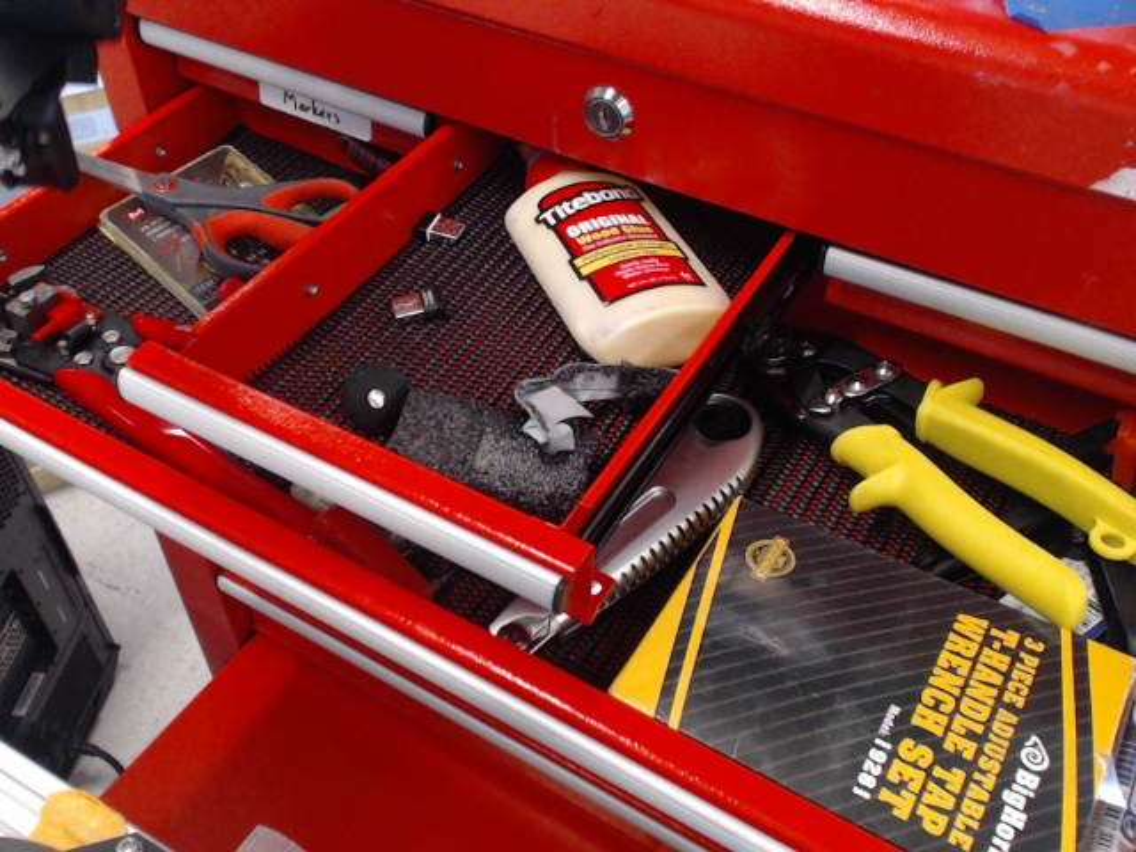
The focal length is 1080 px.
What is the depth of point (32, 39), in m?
0.348
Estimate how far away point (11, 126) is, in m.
0.354
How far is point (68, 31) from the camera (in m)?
0.352
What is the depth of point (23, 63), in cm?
34.4
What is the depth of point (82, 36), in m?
0.353
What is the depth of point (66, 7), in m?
0.345
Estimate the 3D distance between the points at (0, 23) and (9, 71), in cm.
2.0
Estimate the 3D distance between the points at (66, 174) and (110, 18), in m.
0.063
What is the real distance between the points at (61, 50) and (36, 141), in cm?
3.2
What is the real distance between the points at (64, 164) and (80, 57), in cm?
6.9
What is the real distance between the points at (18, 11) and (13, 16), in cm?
0.3
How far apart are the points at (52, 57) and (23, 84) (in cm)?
1.5
